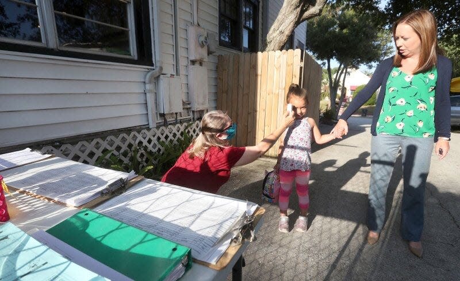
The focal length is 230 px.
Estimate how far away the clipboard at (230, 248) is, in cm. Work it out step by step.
Edge pixels: (199, 264), (265, 209)
Real size parallel to the image plane ≈ 27.8 cm
Size in pixels = √((265 - 199)² + (264 - 209)²) = 86 px
Depth = focal length · real size / size in pixels = 230 · 27.8 / 86 = 74.3 cm
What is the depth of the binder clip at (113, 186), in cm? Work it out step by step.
Edge pixels: (101, 195), (128, 180)
Real size parallel to the image plane ≈ 16.0 cm
Size in pixels = √((128 - 101)² + (195 - 180)²) = 31 px
Depth = focal length · real size / size in pixels = 230 · 16.0 / 31 = 118.7 cm
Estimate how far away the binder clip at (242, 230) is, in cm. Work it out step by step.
Edge pixels: (249, 215), (249, 241)
Real size parallel to the image plane ≈ 9.7 cm
Size in pixels = 241 - 215 = 26 px
Depth = focal length · real size / size in pixels = 230 · 9.7 / 26 = 85.8 cm
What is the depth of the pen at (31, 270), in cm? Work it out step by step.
Edge pixels: (16, 278), (48, 263)
Real size parallel to the image plane ≈ 9.2 cm
Size in pixels = √((48 - 16)² + (278 - 263)²) = 35 px
Depth = focal length · real size / size in pixels = 230 · 9.2 / 35 = 60.5 cm
